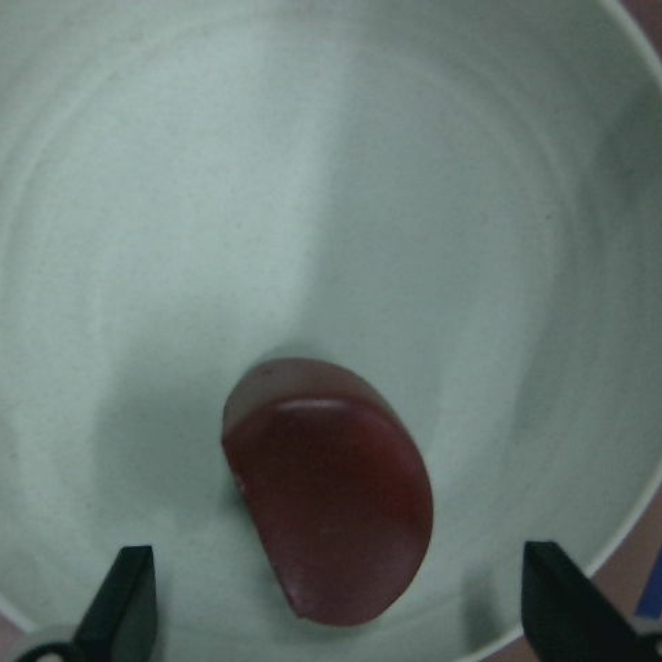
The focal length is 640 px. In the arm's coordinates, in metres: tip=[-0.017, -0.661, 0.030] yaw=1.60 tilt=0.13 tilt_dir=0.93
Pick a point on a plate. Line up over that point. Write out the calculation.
Plate: pixel (135, 200)
Where the gripper would land: (334, 562)
Offset right in the picture ≈ -0.047 m
Offset up in the picture ≈ 0.090 m
Picture right, in the arm's axes = (cos(yaw), sin(yaw)) = (cos(1.60), sin(1.60)) = (-0.029, 1.000)
Picture up, in the arm's axes = (-sin(yaw), cos(yaw)) = (-1.000, -0.029)
Move = offset right × picture right + offset up × picture up = -0.047 × (-0.029, 1.000) + 0.090 × (-1.000, -0.029) = (-0.089, -0.050) m
Goal = tip + move = (-0.017, -0.661) + (-0.089, -0.050) = (-0.106, -0.711) m
Length of the move = √((-0.089)² + (-0.050)²) = 0.102 m
Lined up already (within 0.02 m)? 0.102 ≥ 0.02, so no
